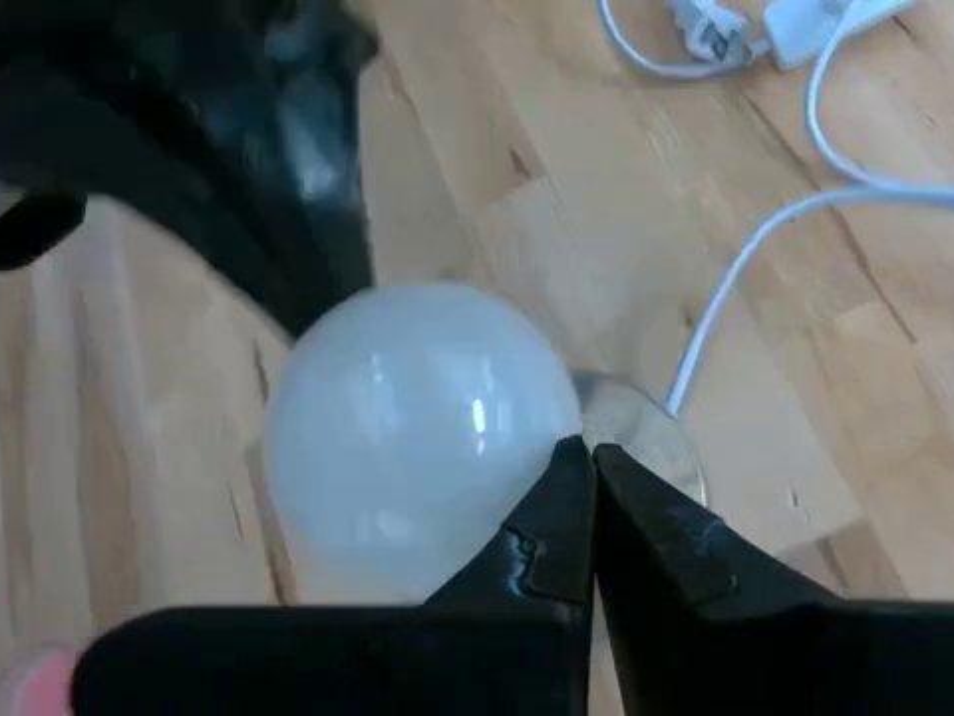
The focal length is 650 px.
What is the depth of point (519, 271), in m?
0.275
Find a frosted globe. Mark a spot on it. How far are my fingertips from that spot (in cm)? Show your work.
Where the fingertips would meet: at (593, 471), depth ≈ 10.9 cm
Frosted globe: at (424, 410), depth ≈ 11.1 cm
Forward = object depth − fingertip depth = 11.1 − 10.9 = 0.2 cm
Right of the fingertips ≈ -2.9 cm
Down from the fingertips ≈ -1.0 cm
Total distance = √(forward² + right² + down²) = √(0.2² + (-2.9)² + (-1.0)²) = 3.1 cm
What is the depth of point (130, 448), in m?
0.305
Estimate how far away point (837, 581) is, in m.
0.211
